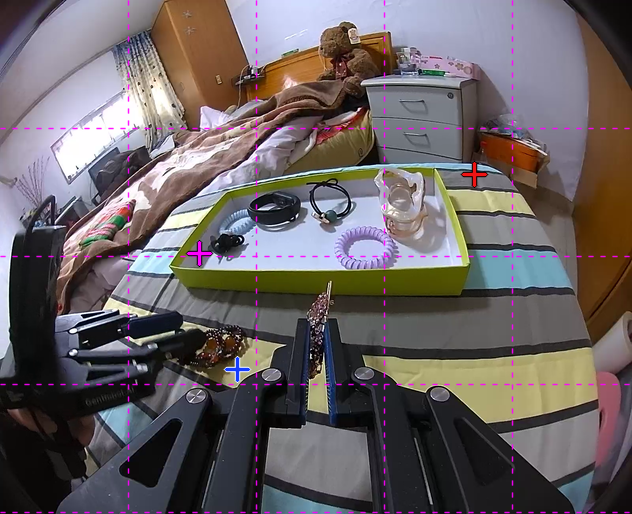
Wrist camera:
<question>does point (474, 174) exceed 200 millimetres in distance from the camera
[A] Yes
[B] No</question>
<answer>A</answer>
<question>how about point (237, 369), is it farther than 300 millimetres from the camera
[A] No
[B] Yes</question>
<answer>A</answer>
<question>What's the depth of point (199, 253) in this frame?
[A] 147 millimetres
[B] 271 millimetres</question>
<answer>B</answer>
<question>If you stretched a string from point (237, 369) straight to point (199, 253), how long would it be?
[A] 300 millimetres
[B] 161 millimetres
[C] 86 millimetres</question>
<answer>B</answer>
